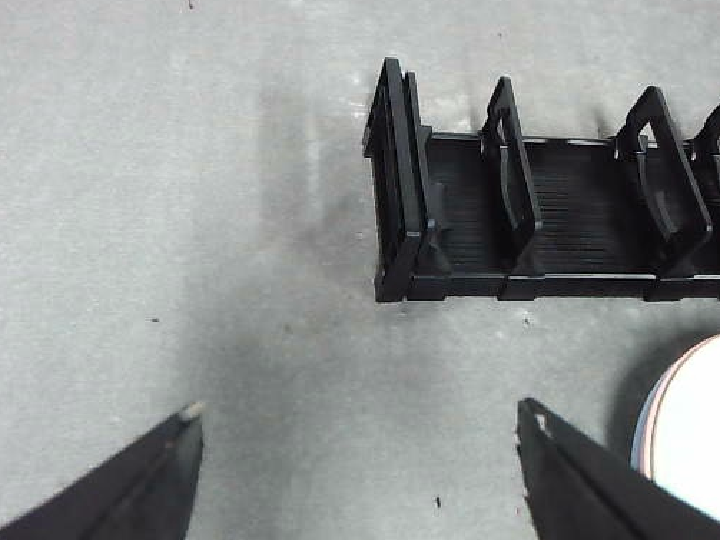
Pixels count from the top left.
Input: What's the distance from my viewpoint to point (411,76), in centimetres? Format: JSON
Output: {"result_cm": 36.8}
Input: What's the distance from my viewpoint to point (274,365), in centimetres? Format: JSON
Output: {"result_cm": 36.0}
Input: What's the distance from my viewpoint to point (265,370), in centimetres? Format: JSON
Output: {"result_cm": 35.8}
Input: What's the distance from my viewpoint to point (398,383), in centimetres? Format: JSON
Output: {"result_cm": 36.7}
Input: What's the distance from my viewpoint to point (292,539), in centimetres? Format: JSON
Output: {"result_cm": 32.2}
